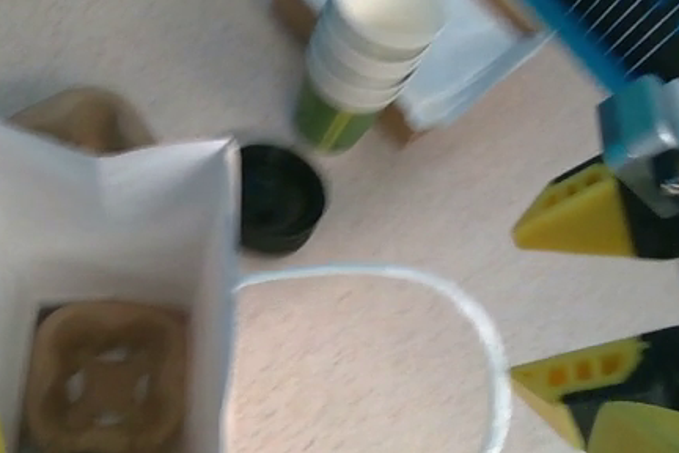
(1) Which of left or right would make the claim 'the brown cup carrier @ <104, 394> isn't on the gripper's ___' the truth, judging by the camera view?
a: right
b: left
Solution: a
(2) Panning which way, right or left, would carry the brown cup carrier @ <104, 394> out of view before it ever reaches the centre?
a: left
b: right
Solution: b
